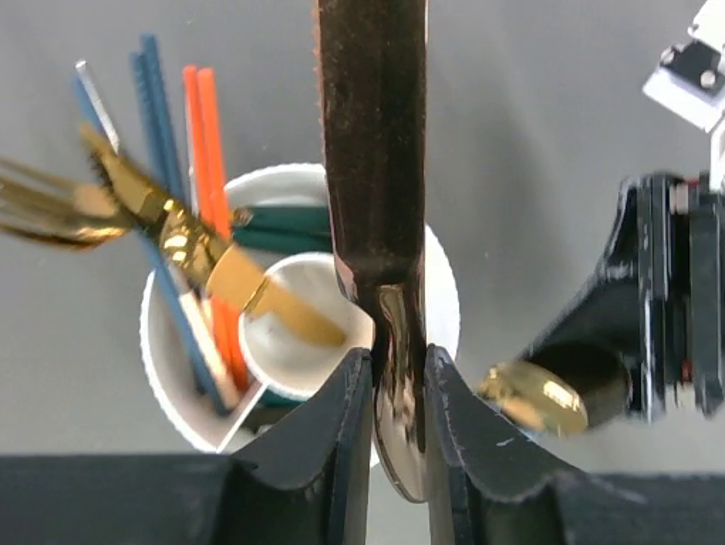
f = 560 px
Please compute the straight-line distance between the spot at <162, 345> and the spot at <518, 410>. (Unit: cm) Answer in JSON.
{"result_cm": 16.5}
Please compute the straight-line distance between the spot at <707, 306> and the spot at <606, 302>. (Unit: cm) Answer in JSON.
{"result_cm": 4.1}
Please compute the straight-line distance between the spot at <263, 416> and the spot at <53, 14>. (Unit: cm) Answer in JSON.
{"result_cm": 26.5}
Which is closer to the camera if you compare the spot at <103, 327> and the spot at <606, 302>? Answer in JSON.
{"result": "spot at <606, 302>"}
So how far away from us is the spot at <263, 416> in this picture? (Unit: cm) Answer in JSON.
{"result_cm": 27.1}
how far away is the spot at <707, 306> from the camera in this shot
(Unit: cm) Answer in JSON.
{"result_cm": 19.9}
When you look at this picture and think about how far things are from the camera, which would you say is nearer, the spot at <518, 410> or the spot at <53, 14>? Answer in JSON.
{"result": "spot at <518, 410>"}
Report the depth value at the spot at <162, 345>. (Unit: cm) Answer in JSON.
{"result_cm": 26.3}
